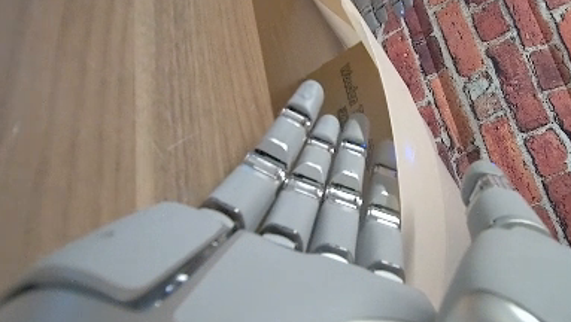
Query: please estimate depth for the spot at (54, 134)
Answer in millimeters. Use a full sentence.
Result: The estimated depth of the spot at (54, 134) from the camera is 116 mm.
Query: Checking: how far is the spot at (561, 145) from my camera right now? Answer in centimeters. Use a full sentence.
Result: From where the picture was taken, the spot at (561, 145) is about 53.6 cm away.
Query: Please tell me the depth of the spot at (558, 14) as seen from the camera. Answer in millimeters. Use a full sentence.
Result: From the lens, the spot at (558, 14) is about 590 mm away.
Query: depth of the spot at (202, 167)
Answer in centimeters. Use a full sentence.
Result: The distance between the lens and the spot at (202, 167) is 15.9 cm.
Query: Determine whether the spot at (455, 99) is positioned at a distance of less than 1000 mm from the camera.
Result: Yes
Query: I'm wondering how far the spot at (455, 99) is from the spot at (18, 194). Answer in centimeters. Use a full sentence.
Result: A straight line from the spot at (18, 194) to the spot at (455, 99) would be 73.6 cm long.
